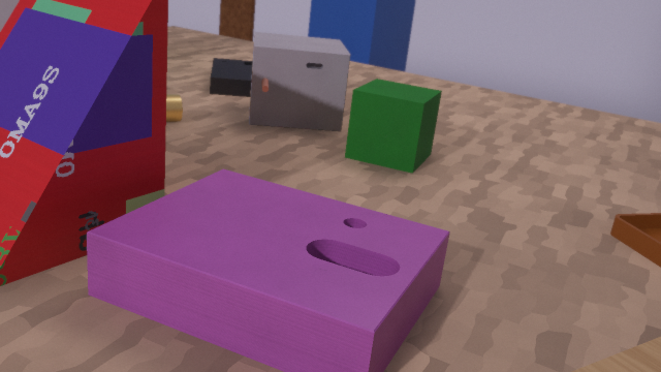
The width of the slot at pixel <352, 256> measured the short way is 1.9 centimetres.
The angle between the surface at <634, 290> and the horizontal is 0 deg.
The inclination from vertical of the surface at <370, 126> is 0 deg.
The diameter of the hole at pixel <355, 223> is 1.1 centimetres.
